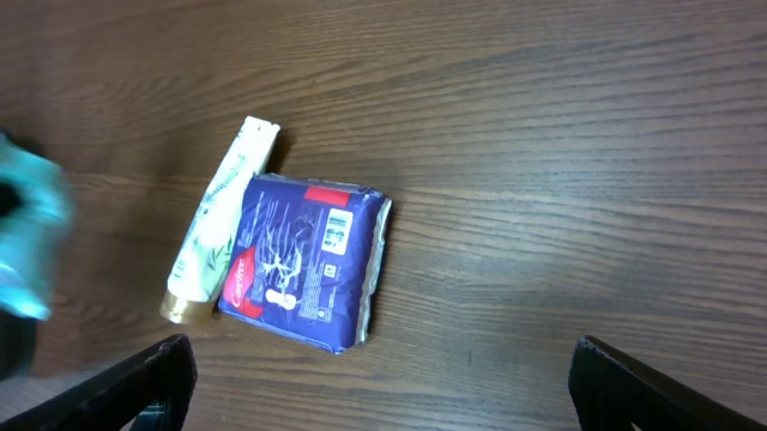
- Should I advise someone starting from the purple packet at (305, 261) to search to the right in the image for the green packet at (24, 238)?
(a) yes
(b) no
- (b) no
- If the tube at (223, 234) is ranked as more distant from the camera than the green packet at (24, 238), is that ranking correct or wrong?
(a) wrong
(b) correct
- (b) correct
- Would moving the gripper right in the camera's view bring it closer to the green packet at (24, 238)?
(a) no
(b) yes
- (a) no
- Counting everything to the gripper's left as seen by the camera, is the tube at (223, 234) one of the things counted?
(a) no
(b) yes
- (b) yes
